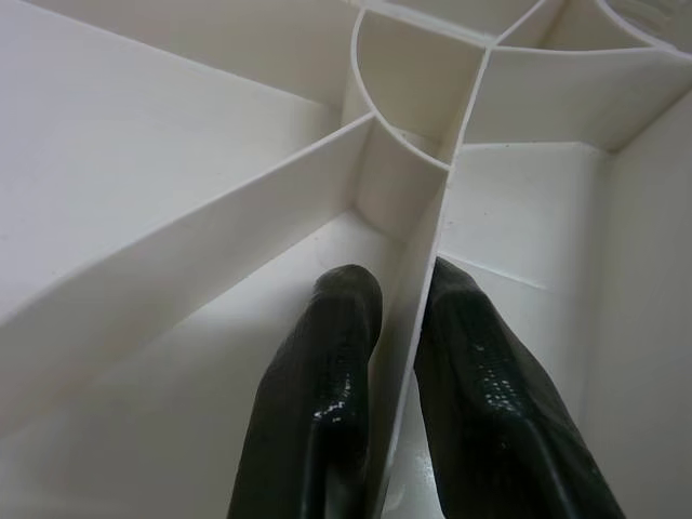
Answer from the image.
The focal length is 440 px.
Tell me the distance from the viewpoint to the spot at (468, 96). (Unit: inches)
4.4 inches
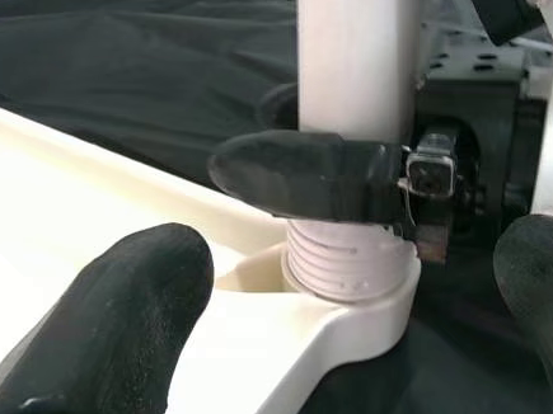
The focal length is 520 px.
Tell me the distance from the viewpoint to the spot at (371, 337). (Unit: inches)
7.4 inches
